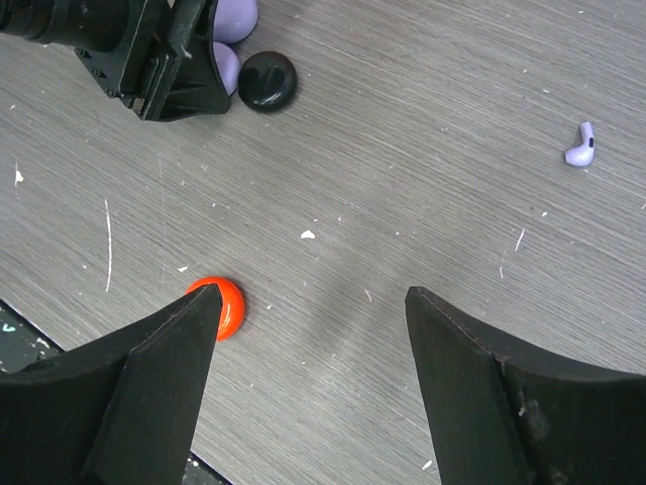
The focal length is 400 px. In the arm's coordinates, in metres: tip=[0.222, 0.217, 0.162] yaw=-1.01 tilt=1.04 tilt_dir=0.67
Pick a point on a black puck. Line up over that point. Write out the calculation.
Black puck: at (267, 81)
Spot straight below the gripper: (352, 302)
Offset right in the image ≈ -0.060 m
Offset up in the image ≈ 0.168 m
Image right, in the arm's axes = (cos(yaw), sin(yaw)) = (cos(-1.01), sin(-1.01)) = (0.532, -0.847)
Image up, in the arm's axes = (-sin(yaw), cos(yaw)) = (0.847, 0.532)
Move = offset right × image right + offset up × image up = -0.060 × (0.532, -0.847) + 0.168 × (0.847, 0.532) = (0.110, 0.140) m
New position = tip + move = (0.222, 0.217) + (0.110, 0.140) = (0.332, 0.357) m
Length of the move = √(0.110² + 0.140²) = 0.178 m
Lined up to begin with (within 0.02 m)? 0.178 ≥ 0.02, so no
